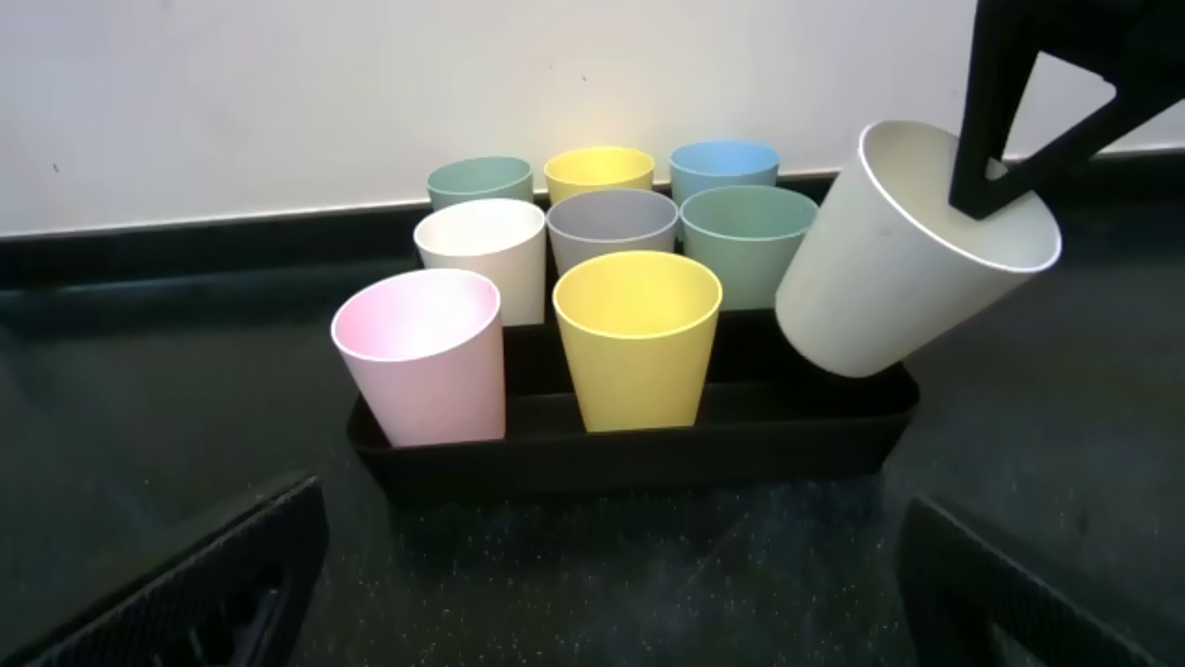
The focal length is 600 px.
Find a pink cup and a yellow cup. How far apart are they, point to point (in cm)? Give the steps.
Pink cup: pixel (417, 325), depth ≈ 31.9 cm
Yellow cup: pixel (636, 297), depth ≈ 31.6 cm
Gap across the image ≈ 11.7 cm
Depth gap = 31.9 - 31.6 = 0.3 cm
Total distance = √(gap across the image² + depth gap²) = √(11.7² + 0.3²) = 11.7 cm
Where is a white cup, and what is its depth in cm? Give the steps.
Position in the image: (902, 265)
Opposite edges: (819, 212), (985, 306)
Apparent span = √((985 - 819)² + (306 - 212)²) = 191 px
Physical span ≈ 6.5 cm
Distance from the camera = focal length · physical span / apparent span = 600 · 6.5 / 191 = 20.4 cm
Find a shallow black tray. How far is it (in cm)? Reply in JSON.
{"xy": [797, 423], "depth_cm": 27.1}
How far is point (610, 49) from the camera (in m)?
0.474
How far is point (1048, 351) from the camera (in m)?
0.355
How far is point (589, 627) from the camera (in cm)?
23.9
